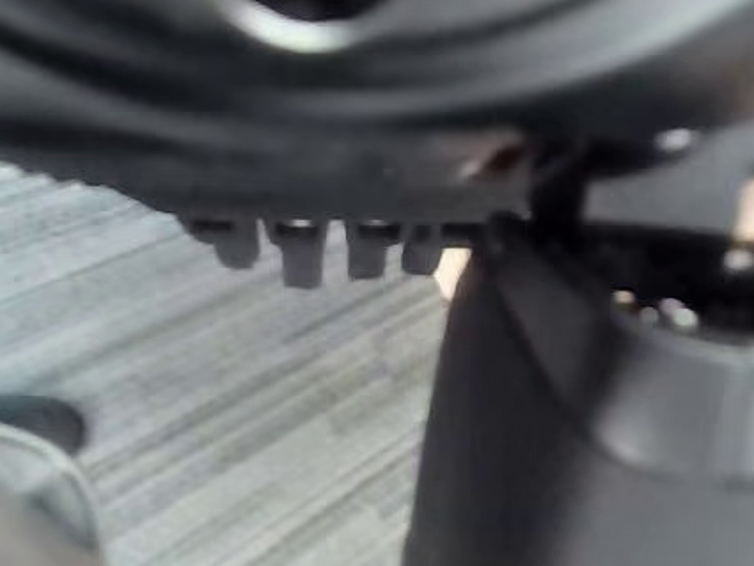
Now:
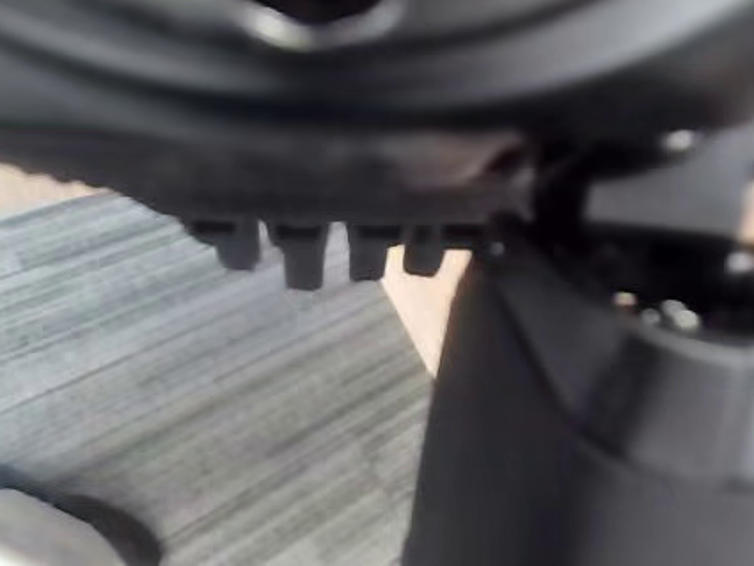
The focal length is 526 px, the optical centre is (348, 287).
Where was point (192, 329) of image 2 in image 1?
hidden
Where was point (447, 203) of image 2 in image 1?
on the gripper
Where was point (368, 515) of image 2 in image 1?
[377, 398]
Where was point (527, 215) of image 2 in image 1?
on the gripper
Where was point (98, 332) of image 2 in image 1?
[117, 220]
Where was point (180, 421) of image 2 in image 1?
[200, 307]
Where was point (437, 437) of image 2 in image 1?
on the gripper
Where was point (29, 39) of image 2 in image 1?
moved
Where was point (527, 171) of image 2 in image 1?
on the gripper
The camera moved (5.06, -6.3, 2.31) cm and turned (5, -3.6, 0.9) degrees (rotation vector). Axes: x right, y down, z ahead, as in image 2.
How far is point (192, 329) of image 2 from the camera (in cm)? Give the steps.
Match in image 1: hidden, so can't triangulate
Depth ≈ 56.1 cm
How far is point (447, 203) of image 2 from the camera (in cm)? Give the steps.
Match in image 1: it moves with the camera, so can't triangulate
Depth ≈ 6.4 cm
